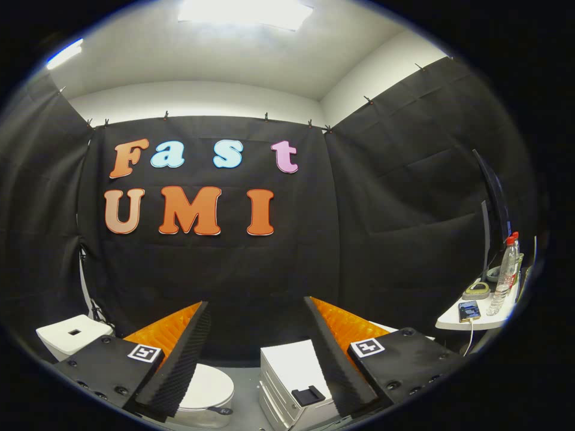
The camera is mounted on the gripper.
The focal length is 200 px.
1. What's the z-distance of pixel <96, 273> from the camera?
Pixel <96, 273> sits about 77.3 cm away.
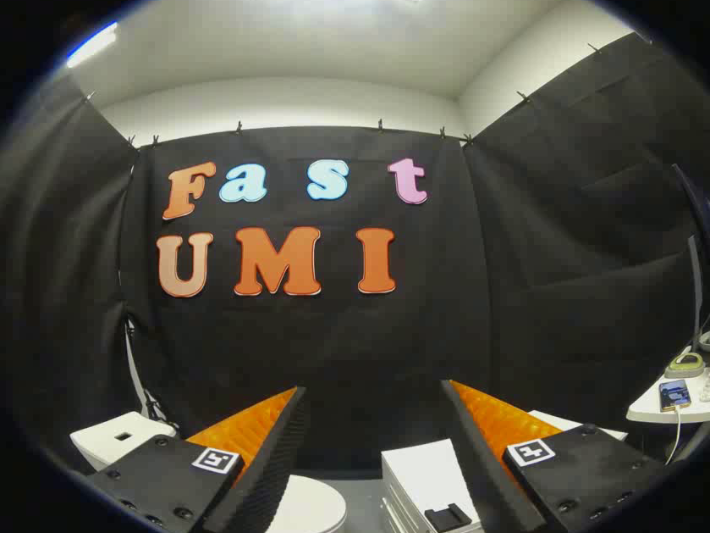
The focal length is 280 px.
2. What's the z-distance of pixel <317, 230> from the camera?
Pixel <317, 230> sits about 115.1 cm away.
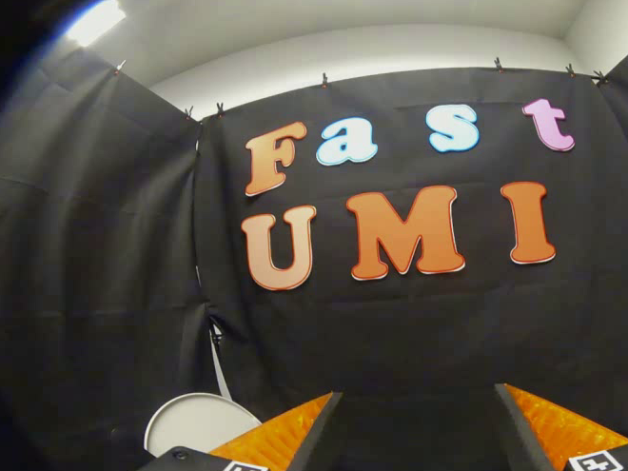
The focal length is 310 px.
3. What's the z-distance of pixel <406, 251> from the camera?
Pixel <406, 251> sits about 92.5 cm away.
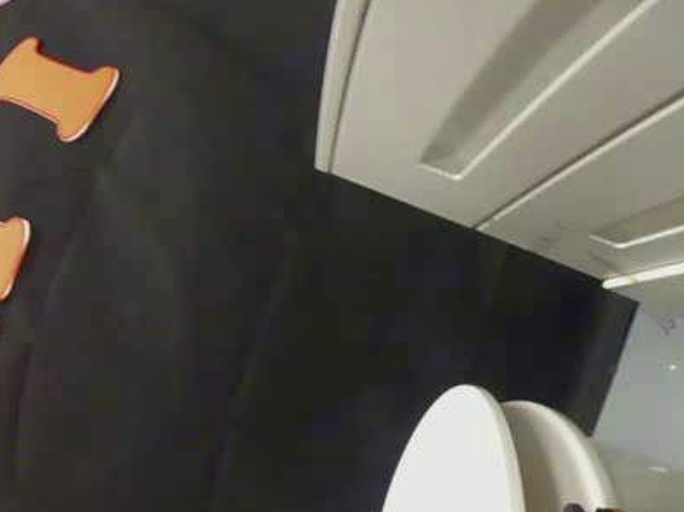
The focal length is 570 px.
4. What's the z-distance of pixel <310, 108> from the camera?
Pixel <310, 108> sits about 99.7 cm away.
